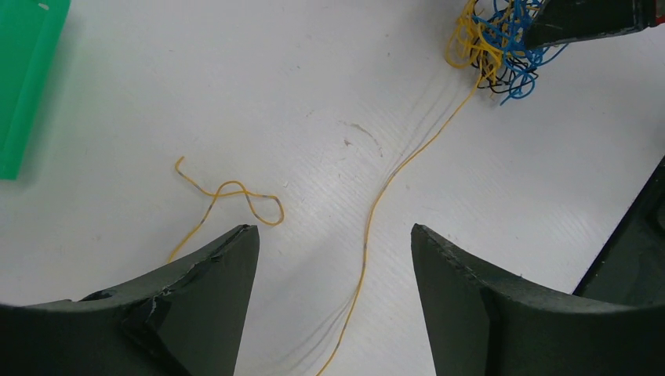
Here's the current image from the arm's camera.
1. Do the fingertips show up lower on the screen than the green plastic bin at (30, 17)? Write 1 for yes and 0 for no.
1
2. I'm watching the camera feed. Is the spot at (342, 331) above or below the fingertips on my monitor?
below
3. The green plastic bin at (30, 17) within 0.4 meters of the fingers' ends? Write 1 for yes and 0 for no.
1
